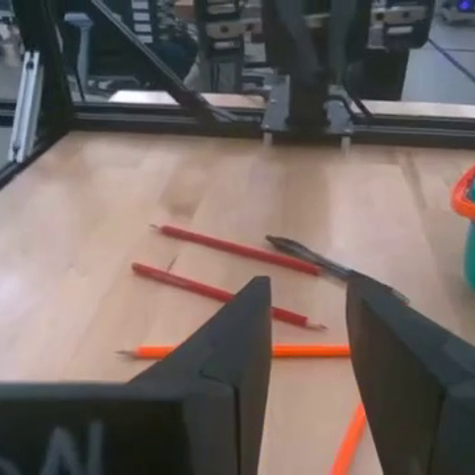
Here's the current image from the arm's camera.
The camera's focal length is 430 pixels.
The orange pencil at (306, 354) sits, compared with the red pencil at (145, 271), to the right in the photo.
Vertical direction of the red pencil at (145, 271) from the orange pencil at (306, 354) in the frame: up
